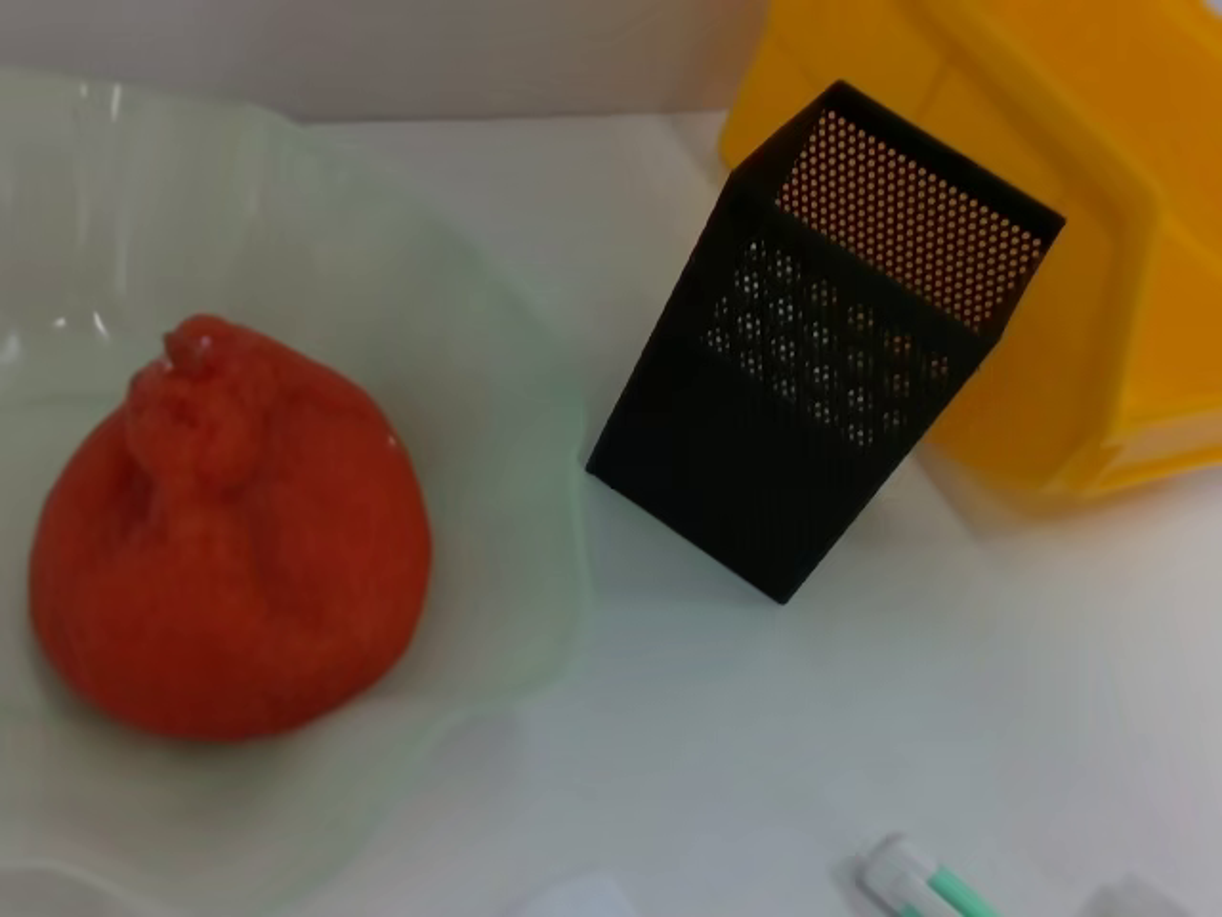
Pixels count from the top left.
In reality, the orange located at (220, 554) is 8.0 centimeters wide.
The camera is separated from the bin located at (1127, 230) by 31.9 centimeters.
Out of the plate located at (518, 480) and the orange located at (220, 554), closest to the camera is the orange.
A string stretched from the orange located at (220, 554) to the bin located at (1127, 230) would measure 24.9 centimeters.
